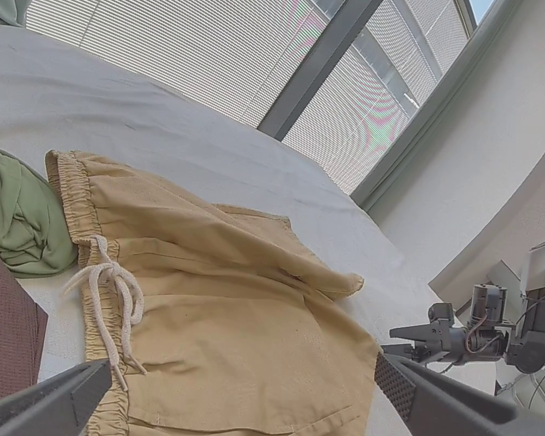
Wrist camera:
less depth (the spot at pixel (174, 412) vs the spot at pixel (219, 121)): the spot at pixel (174, 412)
proximity winner the spot at pixel (426, 259) vs the spot at pixel (130, 4): the spot at pixel (130, 4)
distant one of the spot at pixel (52, 339), the spot at pixel (423, 72): the spot at pixel (423, 72)
the spot at pixel (429, 94) depth value: 183.5 cm
the spot at pixel (130, 4) to the spot at pixel (52, 339) straight line: 119.2 cm
